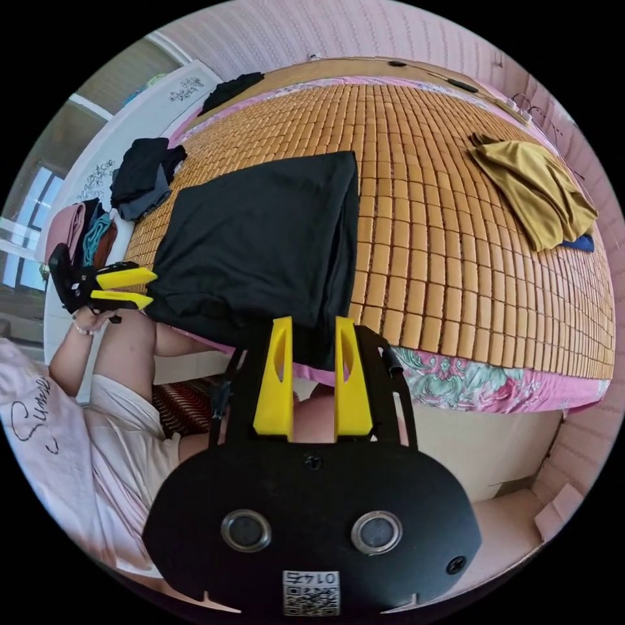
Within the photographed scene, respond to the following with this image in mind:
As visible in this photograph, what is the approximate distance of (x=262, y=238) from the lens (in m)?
0.244

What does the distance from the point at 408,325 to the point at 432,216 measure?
152 mm

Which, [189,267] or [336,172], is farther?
[189,267]

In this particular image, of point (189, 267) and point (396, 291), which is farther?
point (189, 267)

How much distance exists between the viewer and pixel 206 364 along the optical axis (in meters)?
0.901

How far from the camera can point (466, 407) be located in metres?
0.177

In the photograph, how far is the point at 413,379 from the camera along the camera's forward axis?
0.187m

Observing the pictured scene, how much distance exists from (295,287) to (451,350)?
0.658ft

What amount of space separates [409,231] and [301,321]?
6.96 inches

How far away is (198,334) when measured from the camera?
0.927 ft

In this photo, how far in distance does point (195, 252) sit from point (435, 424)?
956 millimetres

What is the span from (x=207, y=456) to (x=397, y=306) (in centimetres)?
20.6

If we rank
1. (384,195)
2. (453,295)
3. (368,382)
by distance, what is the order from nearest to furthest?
(368,382) → (453,295) → (384,195)

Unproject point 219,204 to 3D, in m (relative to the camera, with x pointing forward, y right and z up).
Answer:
(0.283, -0.180, 0.218)

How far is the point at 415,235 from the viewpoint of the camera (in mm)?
193

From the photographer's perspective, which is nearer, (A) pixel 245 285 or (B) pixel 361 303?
(B) pixel 361 303

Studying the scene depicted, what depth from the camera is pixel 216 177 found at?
13.00 inches

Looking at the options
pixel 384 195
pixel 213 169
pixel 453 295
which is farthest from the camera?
pixel 213 169

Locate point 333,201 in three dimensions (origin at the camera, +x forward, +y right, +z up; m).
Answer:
(0.214, 0.027, 0.156)

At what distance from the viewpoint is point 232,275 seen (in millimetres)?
252

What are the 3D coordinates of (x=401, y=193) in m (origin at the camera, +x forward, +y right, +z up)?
(0.202, 0.123, 0.174)

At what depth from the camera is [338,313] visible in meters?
0.205

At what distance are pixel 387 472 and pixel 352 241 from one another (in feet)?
0.707
